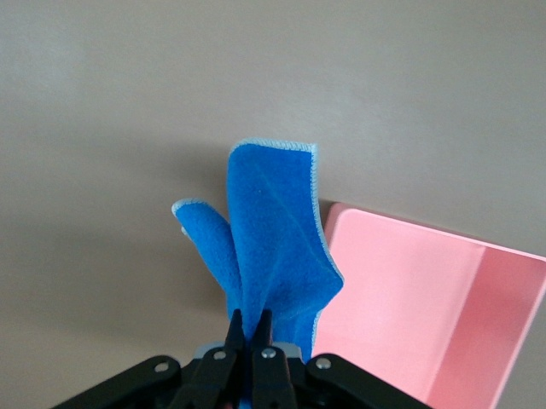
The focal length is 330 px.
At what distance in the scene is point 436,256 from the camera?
454mm

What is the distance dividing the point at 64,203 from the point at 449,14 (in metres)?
0.56

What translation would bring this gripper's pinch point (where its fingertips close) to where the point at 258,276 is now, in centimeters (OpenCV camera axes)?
(0.3, -2.4, 0.5)

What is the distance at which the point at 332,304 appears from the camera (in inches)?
18.53

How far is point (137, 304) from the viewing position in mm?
479

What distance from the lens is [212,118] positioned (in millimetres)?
428

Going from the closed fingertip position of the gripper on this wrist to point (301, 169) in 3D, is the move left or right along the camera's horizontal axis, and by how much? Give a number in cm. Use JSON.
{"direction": "right", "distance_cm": 2.6}

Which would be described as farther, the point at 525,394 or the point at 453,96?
the point at 525,394

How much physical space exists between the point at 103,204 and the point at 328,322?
35.8cm

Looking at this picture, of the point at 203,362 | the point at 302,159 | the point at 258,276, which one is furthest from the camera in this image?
the point at 302,159

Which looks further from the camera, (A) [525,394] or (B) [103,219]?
(A) [525,394]

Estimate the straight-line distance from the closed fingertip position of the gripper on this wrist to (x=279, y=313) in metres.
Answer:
0.02

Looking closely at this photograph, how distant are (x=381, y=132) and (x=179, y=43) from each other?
28.1 cm

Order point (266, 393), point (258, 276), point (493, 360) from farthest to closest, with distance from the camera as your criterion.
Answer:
point (493, 360), point (258, 276), point (266, 393)

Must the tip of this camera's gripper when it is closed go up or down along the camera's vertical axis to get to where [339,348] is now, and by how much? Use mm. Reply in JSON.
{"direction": "down", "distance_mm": 149}

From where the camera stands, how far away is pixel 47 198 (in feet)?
1.49

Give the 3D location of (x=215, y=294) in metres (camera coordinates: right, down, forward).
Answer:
(-0.086, 0.127, 0.473)

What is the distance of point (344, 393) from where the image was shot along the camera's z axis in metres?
0.10

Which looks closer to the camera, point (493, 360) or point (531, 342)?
point (493, 360)

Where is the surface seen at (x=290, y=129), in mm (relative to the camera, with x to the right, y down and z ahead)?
(20, -99, 428)

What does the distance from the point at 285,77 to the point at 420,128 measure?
18.6 centimetres

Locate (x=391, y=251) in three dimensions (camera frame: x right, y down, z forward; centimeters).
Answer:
(16.0, 6.3, 45.4)

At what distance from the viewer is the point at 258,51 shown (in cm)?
41.1

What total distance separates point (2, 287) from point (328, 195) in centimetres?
49.0

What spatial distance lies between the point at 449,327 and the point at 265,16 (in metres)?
0.49

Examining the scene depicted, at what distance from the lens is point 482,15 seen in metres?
0.40

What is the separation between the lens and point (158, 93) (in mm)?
424
